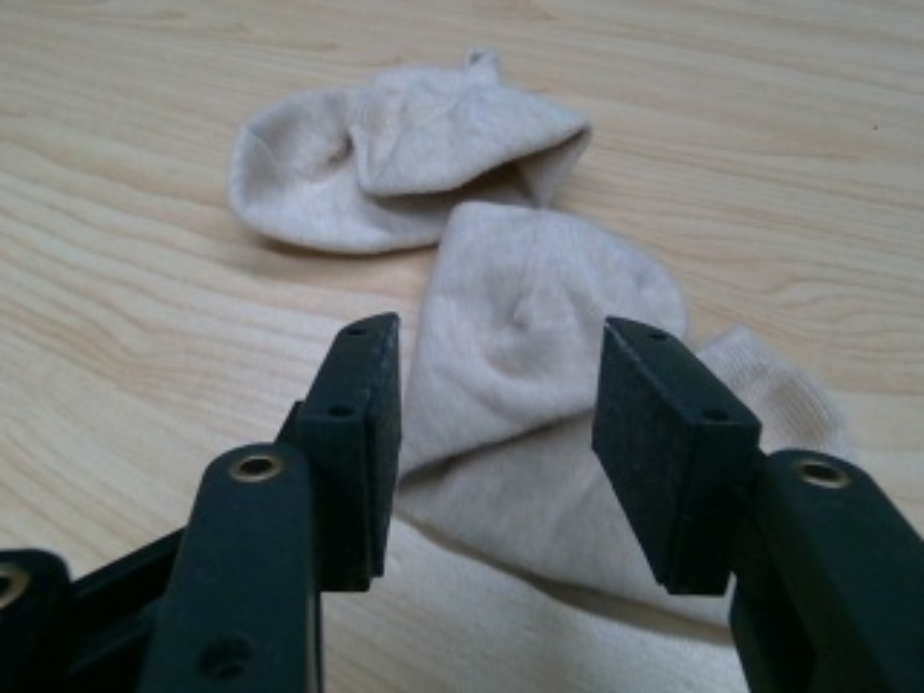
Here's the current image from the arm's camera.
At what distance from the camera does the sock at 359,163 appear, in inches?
Roughly 7.7 in
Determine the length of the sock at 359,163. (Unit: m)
Roughly 0.105 m
